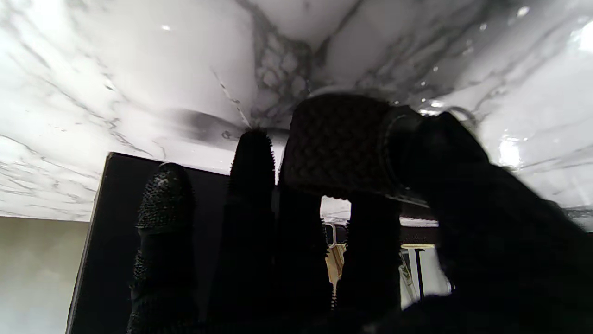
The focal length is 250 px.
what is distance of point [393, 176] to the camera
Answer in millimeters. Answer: 81 mm
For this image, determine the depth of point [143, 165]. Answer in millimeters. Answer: 153 mm
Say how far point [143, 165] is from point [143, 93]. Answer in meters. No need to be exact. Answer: 0.07 m
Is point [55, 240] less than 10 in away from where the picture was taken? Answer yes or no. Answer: no
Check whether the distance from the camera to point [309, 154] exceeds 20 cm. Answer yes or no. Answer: no
